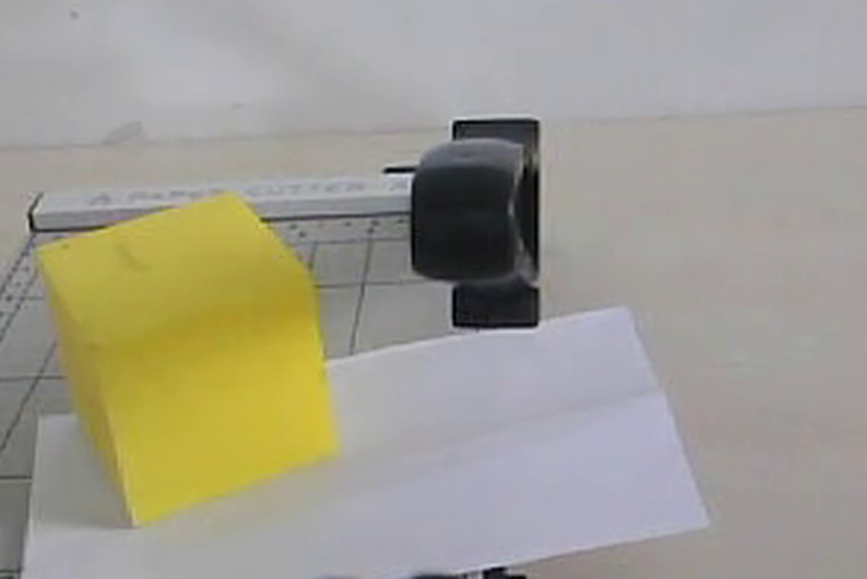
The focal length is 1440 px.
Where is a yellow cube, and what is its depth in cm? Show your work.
Location: (183, 310)
Endpoints: (156, 212), (235, 489)
Apparent span = sqrt((235 - 156)^2 + (489 - 212)^2) = 288 px
Actual span ≈ 8.2 cm
Depth = focal length * actual span / apparent span = 1440 * 8.2 / 288 = 41.0 cm
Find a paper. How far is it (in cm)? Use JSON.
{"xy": [492, 445], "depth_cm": 40.5}
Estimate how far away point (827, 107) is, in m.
0.664
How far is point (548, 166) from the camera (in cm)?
64.4
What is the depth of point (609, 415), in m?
0.404
